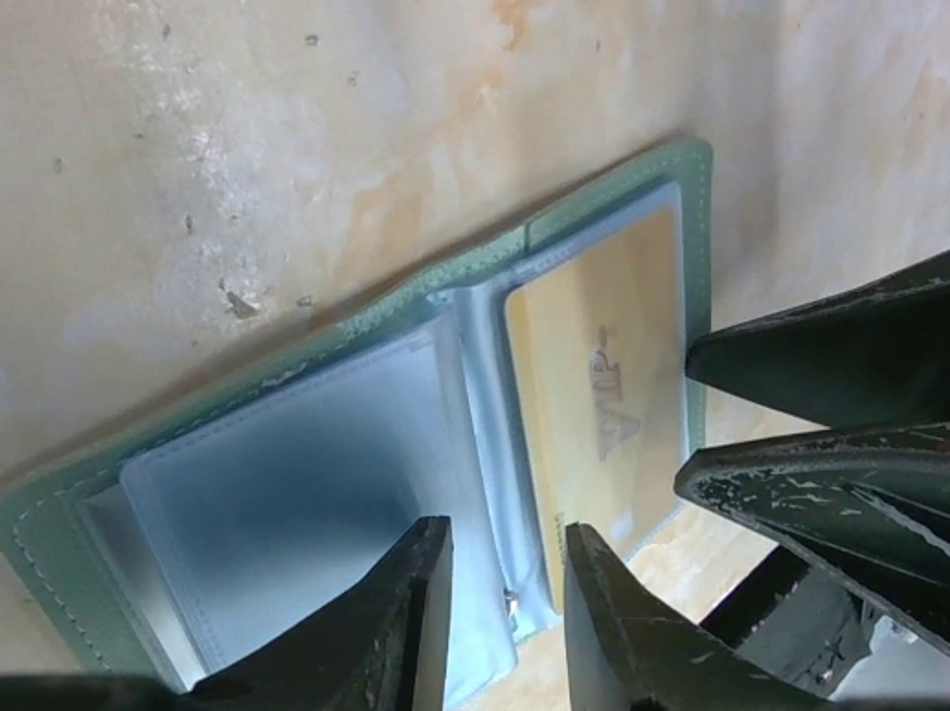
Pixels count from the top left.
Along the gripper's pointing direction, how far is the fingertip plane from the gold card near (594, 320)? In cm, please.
That'd be 5 cm.
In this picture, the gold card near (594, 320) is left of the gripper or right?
I'd say right.
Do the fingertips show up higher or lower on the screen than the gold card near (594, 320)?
In the image, the fingertips appear lower than the gold card near (594, 320).
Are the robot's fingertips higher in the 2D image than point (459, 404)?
No.
